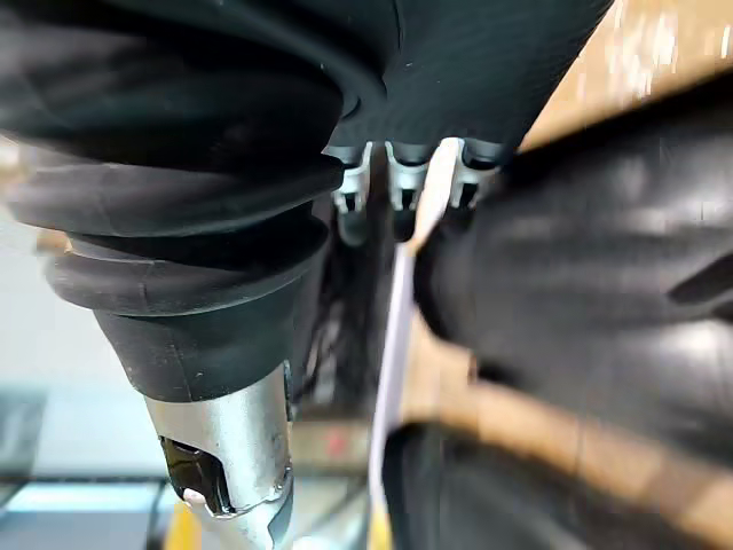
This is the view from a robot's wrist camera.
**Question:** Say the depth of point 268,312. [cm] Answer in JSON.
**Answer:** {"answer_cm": 7.4}

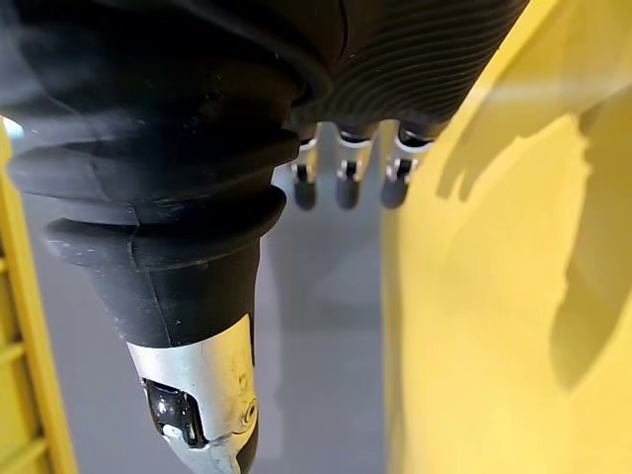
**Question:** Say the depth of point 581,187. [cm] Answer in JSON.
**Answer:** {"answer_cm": 9.3}

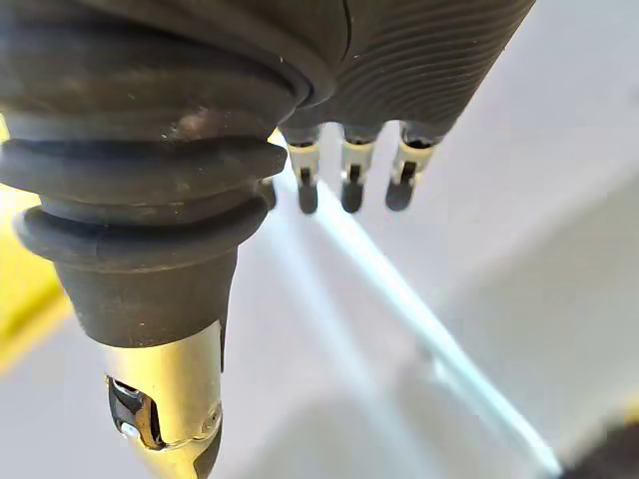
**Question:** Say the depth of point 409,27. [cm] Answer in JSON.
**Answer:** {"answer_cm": 6.1}

